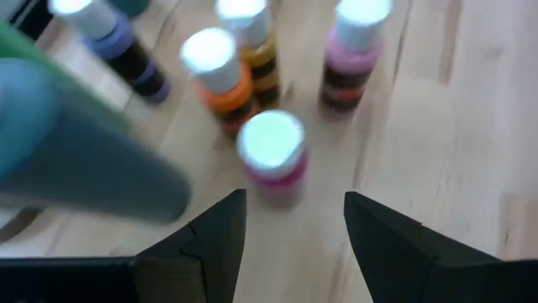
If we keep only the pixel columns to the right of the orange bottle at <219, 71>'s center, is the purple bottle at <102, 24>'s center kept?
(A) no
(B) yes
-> A
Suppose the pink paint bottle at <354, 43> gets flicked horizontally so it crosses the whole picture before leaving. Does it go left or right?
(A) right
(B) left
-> B
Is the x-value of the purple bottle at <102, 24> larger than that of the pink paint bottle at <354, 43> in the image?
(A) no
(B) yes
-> A
